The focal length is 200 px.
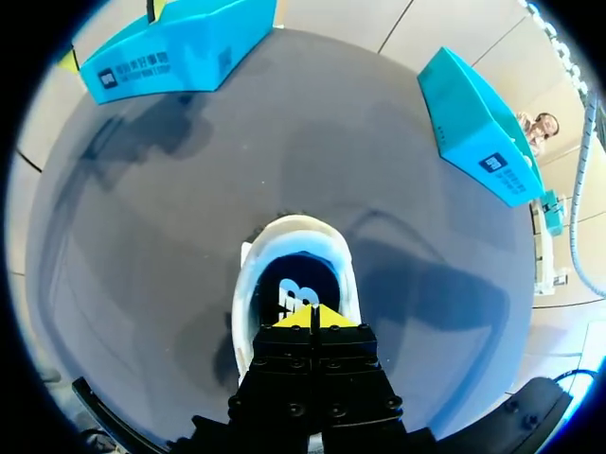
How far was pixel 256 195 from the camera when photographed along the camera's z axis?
0.212 meters

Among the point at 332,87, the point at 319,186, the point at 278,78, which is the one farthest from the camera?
the point at 332,87

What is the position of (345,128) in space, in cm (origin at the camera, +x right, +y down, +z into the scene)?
(4.2, -15.3, 26.1)

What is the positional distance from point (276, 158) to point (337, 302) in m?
0.180

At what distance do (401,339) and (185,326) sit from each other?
264 millimetres

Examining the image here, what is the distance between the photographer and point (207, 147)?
20.7cm

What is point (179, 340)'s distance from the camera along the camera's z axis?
0.158m

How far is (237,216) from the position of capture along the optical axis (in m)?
0.202

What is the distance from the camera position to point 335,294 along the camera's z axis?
4.86 inches

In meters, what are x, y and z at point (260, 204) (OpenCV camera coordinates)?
(-0.061, -0.031, 0.211)

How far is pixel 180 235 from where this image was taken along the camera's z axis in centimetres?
18.2

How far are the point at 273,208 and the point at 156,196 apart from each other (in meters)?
0.150

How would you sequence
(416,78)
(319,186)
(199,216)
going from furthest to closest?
(416,78) > (319,186) > (199,216)

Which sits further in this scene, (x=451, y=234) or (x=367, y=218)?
(x=451, y=234)

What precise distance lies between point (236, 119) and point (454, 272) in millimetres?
398

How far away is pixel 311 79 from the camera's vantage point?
0.270 metres

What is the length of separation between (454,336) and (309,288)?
29.6 centimetres

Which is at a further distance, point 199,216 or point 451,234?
point 451,234

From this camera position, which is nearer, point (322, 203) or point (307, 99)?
point (322, 203)

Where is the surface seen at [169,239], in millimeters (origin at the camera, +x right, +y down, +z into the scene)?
(-163, 8, 178)

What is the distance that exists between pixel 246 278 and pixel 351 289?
0.215 ft

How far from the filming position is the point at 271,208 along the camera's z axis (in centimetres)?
21.3

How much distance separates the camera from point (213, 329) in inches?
6.78
